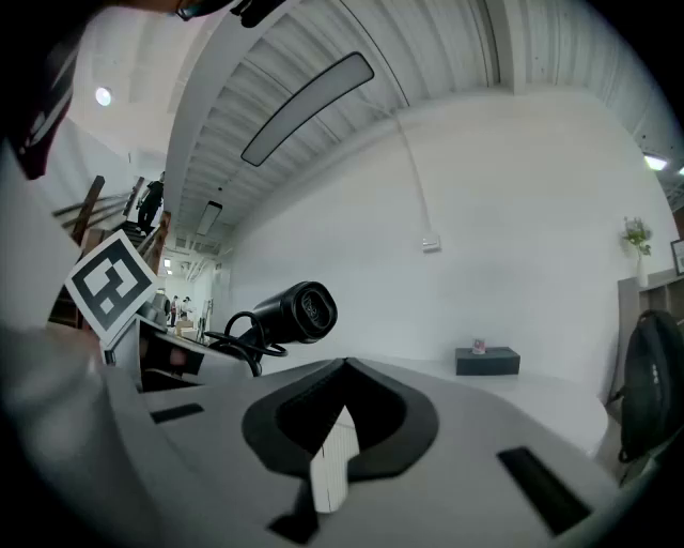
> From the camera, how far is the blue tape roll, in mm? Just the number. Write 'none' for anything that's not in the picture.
none
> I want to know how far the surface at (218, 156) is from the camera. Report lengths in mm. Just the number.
1256
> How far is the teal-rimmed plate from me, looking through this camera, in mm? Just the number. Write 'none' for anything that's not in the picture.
none
